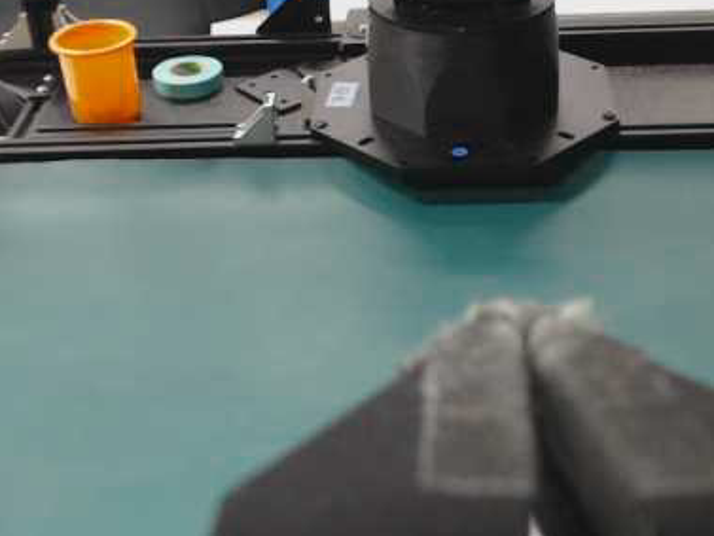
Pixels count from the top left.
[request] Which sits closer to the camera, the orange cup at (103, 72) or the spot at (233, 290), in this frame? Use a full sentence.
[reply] Weighing the orange cup at (103, 72) against the spot at (233, 290) for camera distance, the nearer is the spot at (233, 290).
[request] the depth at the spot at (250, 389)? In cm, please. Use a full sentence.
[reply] The spot at (250, 389) lies at roughly 59.8 cm from the camera.
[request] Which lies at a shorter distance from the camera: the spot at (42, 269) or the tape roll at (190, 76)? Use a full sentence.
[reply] Between the spot at (42, 269) and the tape roll at (190, 76), the one that comes first in depth is the spot at (42, 269).
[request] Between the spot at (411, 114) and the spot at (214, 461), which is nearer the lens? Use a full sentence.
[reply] Between the spot at (214, 461) and the spot at (411, 114), the lens is nearest to the spot at (214, 461).
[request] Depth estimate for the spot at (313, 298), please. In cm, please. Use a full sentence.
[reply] The estimated depth of the spot at (313, 298) from the camera is 66.2 cm.
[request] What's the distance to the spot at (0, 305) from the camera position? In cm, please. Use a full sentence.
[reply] From the lens, the spot at (0, 305) is about 67.1 cm away.
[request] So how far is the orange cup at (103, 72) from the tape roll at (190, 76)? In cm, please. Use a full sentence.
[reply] distance from the orange cup at (103, 72) to the tape roll at (190, 76) is roughly 7.0 cm
